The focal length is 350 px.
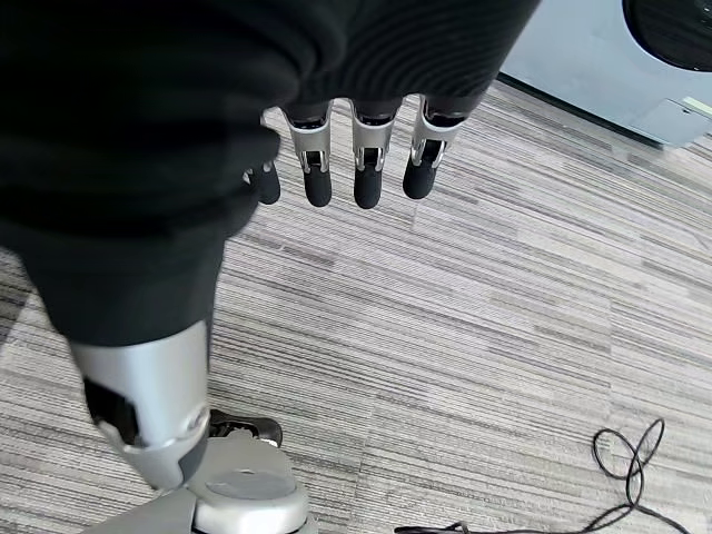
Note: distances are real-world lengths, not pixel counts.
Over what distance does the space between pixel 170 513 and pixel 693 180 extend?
50.48 inches

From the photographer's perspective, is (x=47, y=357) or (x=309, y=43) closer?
(x=309, y=43)

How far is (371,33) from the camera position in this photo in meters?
0.07

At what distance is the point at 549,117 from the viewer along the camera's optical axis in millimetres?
841

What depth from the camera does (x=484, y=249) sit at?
70.4cm

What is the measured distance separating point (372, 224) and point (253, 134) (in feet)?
2.00

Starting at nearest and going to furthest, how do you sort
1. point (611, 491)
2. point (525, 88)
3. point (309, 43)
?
point (309, 43), point (611, 491), point (525, 88)

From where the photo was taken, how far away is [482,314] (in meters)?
0.66

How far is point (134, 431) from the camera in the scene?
0.07 m

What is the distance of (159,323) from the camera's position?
0.208 feet

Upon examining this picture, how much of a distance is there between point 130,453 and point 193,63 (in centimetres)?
7.5

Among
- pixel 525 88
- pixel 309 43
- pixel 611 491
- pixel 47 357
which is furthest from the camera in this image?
pixel 525 88

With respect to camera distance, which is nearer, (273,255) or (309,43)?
(309,43)

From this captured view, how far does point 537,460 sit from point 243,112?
73.2 cm

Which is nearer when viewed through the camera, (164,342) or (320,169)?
(164,342)

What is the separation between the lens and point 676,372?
0.72 metres

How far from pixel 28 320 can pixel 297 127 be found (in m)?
0.58

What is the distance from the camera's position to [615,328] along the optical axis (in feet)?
2.35

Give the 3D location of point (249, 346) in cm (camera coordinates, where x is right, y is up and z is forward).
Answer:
(-14.6, -10.2, 56.8)

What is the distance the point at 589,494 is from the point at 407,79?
0.79 m

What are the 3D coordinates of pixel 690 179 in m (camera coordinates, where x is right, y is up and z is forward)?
(0.897, 0.267, 0.891)

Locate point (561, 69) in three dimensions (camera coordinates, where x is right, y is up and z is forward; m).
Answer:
(0.483, 0.468, 0.768)

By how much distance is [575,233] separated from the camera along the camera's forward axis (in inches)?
30.05
